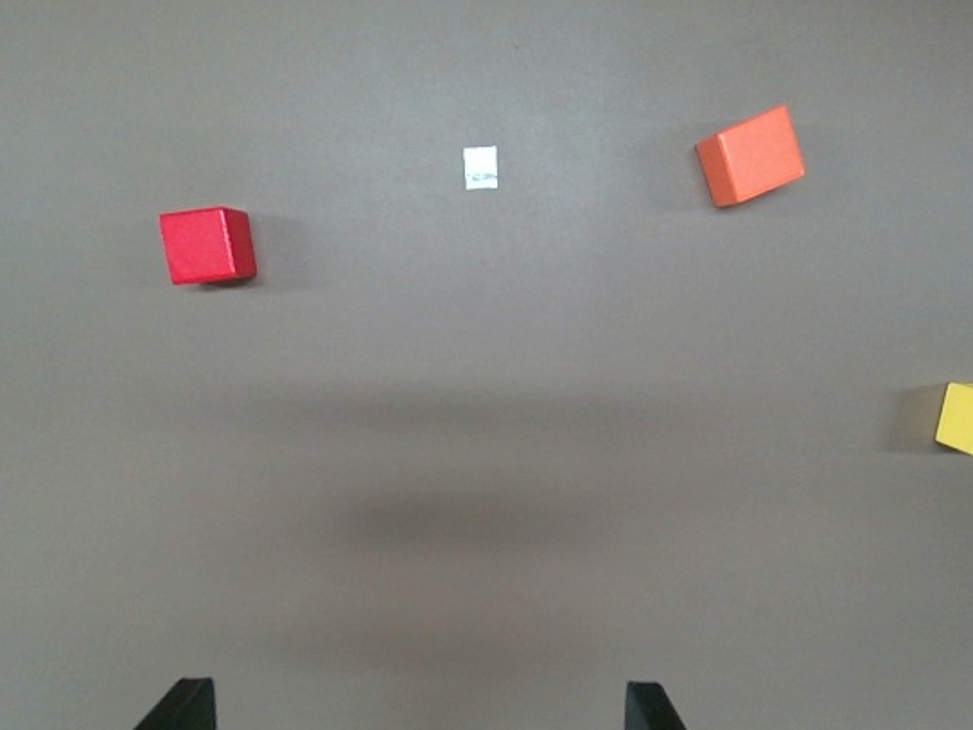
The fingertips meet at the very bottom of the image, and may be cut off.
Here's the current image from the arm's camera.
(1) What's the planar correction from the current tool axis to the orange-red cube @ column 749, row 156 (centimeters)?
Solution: 20.4 cm right; 22.5 cm up
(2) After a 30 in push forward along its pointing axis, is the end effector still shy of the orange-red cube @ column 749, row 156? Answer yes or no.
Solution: no
